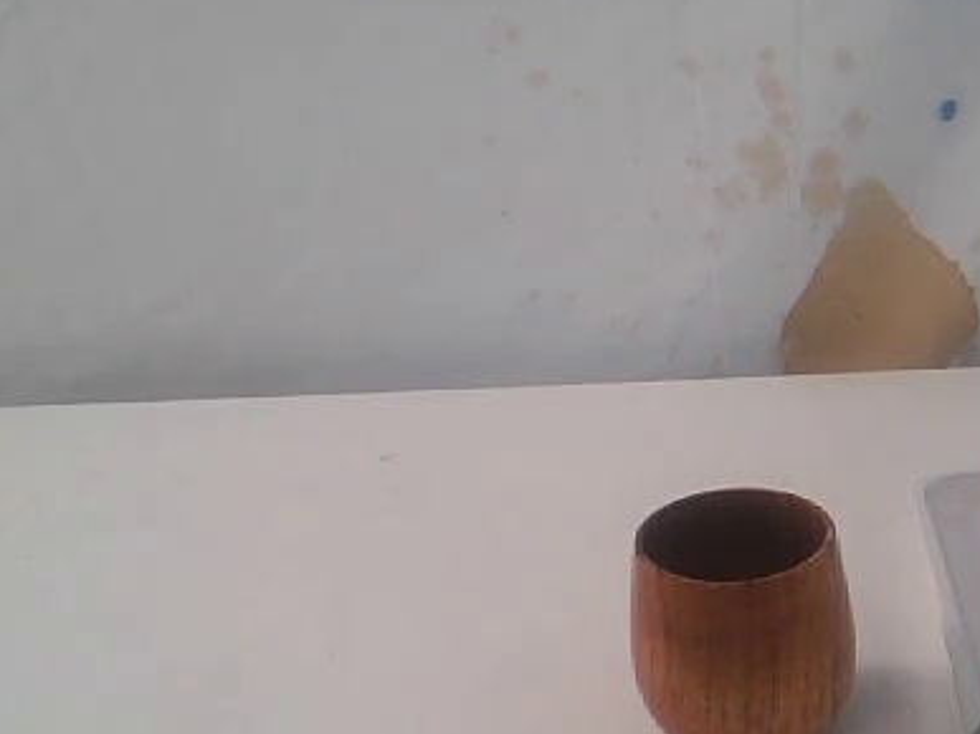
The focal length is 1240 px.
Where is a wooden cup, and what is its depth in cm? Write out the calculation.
Location: (740, 598)
Opposite edges: (634, 627), (852, 627)
Apparent size = 852 - 634 = 218 px
Real size: about 7.0 cm
Distance = focal length * real size / apparent size = 1240 * 7.0 / 218 = 39.8 cm
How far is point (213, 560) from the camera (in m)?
0.592
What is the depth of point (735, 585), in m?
0.377
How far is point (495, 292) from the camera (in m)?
0.761
